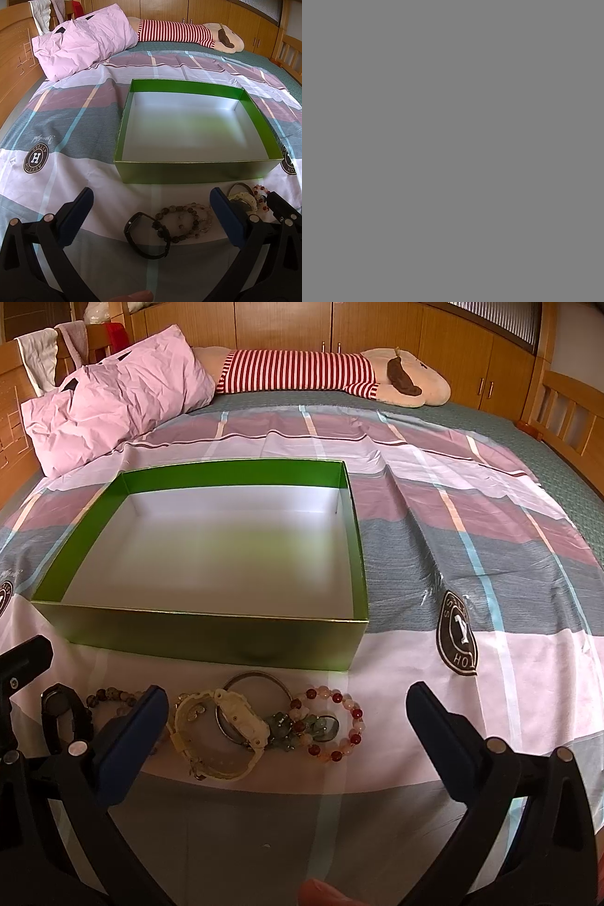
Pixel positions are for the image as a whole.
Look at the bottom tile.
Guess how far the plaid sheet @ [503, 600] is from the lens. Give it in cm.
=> About 26.4 centimeters.
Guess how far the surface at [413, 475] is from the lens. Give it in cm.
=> About 41.3 centimeters.
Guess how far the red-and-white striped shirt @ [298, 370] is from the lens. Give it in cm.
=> About 71.9 centimeters.
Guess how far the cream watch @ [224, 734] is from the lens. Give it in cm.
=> About 18.7 centimeters.
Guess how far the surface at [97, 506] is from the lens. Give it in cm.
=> About 24.6 centimeters.
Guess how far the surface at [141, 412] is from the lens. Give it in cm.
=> About 49.9 centimeters.
